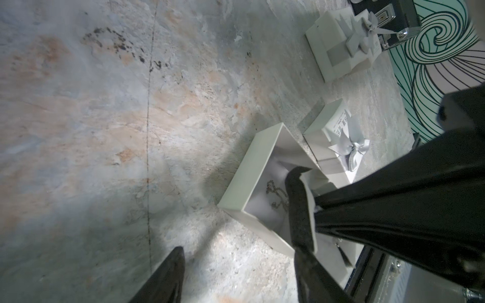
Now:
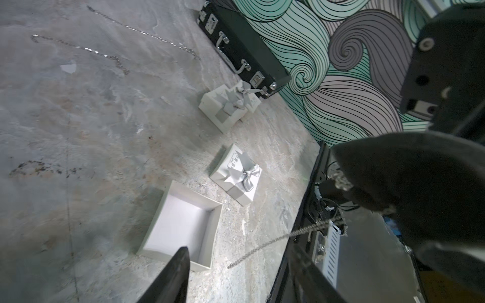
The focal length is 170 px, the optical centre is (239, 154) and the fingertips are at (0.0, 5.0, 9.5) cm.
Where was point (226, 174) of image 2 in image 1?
[331, 138]
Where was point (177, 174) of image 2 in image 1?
[271, 117]
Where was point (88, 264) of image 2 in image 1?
[164, 201]
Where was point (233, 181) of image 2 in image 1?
[337, 150]
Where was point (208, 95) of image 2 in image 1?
[332, 14]
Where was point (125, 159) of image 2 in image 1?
[218, 73]
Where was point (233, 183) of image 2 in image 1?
[336, 153]
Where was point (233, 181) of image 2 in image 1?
[337, 151]
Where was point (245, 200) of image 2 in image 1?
[341, 180]
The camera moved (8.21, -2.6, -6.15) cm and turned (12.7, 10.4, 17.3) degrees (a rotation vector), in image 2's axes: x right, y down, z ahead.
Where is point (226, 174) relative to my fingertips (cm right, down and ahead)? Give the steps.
Same point in image 1: (331, 138)
Lens distortion: small
With the camera's turn undone = (331, 138) rotated by (-12.7, -10.4, -17.3) degrees = (291, 155)
Disparity in x = 291 - 226 = 65 px
Pixels from centre = 291 - 239 = 52 px
Depth = (focal length × move right - pixels from centre × move ahead) / disparity = (170 × 8.21 - 52 × (-6.15)) / 65 = (1395.7 - (-319.8)) / 65 = 1715.5 / 65 = 26.4 cm
Right of the camera ≈ -2.0 cm
Down from the camera ≈ 2.9 cm
From the fingertips = (right, down, depth) - fingertips = (-2.0, 2.9, 26.4) - (0.0, 5.0, 9.5) = (-2.0, -2.1, 16.9) cm
Between the fingers? no
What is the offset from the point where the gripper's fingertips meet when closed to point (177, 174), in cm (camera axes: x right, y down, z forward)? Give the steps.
Same point in image 1: (271, 117)
Lens distortion: small
With the camera's turn undone = (271, 117) rotated by (-12.7, -10.4, -17.3) degrees = (233, 152)
Disparity in x = 233 - 177 = 56 px
Pixels from centre = 233 - 239 = -6 px
Depth = (focal length × move right - pixels from centre × move ahead) / disparity = (170 × 8.21 - (-6) × (-6.15)) / 56 = (1395.7 - 36.9) / 56 = 1358.8 / 56 = 24.3 cm
Right of the camera ≈ -8.8 cm
Down from the camera ≈ 2.6 cm
From the fingertips = (right, down, depth) - fingertips = (-8.8, 2.6, 24.3) - (0.0, 5.0, 9.5) = (-8.8, -2.4, 14.8) cm
Between the fingers? no
